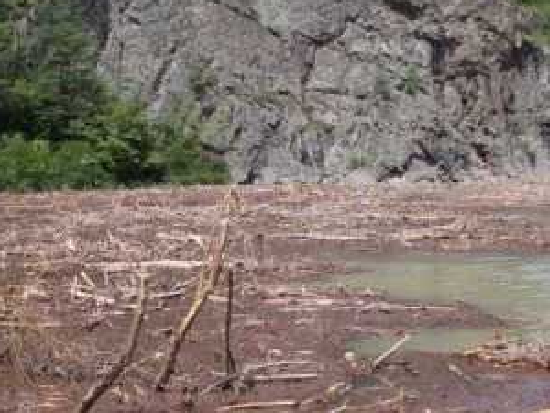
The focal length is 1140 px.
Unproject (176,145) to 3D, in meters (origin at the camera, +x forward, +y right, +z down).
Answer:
(59.67, -5.14, -3.17)

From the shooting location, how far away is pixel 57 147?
52.9m

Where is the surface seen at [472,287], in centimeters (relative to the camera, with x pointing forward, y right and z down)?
(1816, 308, 127)

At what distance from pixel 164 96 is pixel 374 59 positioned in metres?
13.9

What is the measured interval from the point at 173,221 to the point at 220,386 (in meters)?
17.8

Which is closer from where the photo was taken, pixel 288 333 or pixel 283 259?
pixel 288 333

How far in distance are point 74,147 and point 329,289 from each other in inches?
1464

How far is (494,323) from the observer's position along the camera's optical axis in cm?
1435

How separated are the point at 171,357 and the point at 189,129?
54.2m

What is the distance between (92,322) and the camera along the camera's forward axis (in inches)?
493

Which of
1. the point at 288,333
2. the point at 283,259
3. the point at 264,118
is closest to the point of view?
the point at 288,333

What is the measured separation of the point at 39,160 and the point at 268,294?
1341 inches

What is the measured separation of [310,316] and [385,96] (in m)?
56.6

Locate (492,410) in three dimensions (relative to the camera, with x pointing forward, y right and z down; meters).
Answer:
(9.51, 1.78, 1.67)

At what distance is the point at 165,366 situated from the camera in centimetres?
940

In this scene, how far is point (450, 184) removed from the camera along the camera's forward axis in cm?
5914

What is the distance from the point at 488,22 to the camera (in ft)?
245

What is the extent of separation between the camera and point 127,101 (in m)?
58.5

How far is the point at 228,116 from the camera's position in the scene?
64.8 metres

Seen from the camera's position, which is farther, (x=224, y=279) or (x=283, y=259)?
(x=283, y=259)

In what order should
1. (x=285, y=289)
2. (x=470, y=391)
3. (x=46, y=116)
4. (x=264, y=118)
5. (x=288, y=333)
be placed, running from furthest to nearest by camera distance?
(x=264, y=118)
(x=46, y=116)
(x=285, y=289)
(x=288, y=333)
(x=470, y=391)

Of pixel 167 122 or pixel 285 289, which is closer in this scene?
pixel 285 289

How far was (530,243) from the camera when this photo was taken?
24.7m
